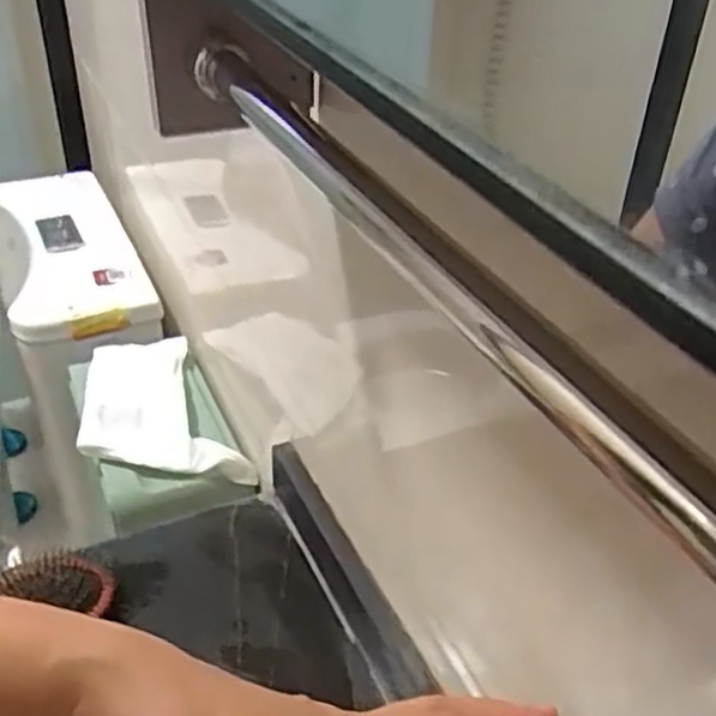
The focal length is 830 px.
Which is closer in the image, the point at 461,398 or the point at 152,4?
the point at 152,4

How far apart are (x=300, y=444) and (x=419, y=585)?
20.5 cm

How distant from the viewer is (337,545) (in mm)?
574

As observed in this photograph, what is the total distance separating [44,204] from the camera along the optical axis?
1.134 m

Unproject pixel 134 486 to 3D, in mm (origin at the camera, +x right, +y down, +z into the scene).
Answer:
(-203, 118, 759)

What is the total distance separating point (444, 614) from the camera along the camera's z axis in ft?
1.488

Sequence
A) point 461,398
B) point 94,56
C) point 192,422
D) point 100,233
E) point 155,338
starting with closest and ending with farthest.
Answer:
point 461,398 < point 192,422 < point 155,338 < point 100,233 < point 94,56

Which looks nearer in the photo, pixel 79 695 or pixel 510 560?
pixel 79 695

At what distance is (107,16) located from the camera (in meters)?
1.221

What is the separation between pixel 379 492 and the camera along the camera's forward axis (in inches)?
20.79

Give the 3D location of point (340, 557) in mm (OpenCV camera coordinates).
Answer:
(-12, 138, 570)

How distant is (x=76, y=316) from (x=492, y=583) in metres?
0.662

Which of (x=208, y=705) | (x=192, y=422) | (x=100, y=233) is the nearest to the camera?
(x=208, y=705)

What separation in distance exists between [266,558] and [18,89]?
113.2cm

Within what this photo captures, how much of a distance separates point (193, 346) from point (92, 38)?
0.593 metres

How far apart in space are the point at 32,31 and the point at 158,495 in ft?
3.037

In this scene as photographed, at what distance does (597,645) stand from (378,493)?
0.668 ft

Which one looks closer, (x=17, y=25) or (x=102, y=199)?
(x=102, y=199)

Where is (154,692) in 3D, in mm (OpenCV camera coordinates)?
(-67, 110, 270)

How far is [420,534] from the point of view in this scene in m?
0.487

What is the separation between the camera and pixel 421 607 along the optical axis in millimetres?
477

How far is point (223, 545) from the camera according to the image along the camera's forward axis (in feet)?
2.068

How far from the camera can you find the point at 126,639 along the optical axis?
286mm
